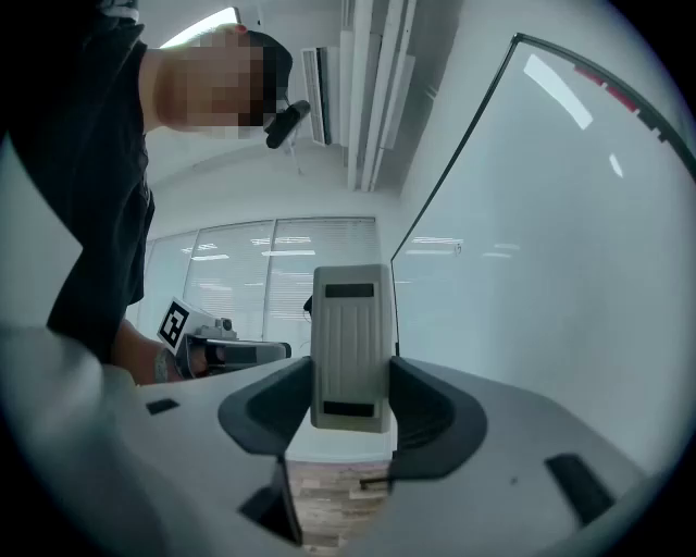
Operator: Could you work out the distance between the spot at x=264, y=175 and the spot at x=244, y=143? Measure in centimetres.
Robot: About 86.2 cm
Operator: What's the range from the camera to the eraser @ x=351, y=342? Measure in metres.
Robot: About 0.093 m
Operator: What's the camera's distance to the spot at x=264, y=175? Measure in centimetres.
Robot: About 191.6 cm
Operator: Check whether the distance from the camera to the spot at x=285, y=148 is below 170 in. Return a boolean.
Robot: True
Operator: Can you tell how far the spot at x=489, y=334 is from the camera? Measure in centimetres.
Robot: About 30.3 cm
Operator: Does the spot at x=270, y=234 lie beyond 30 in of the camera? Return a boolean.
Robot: True
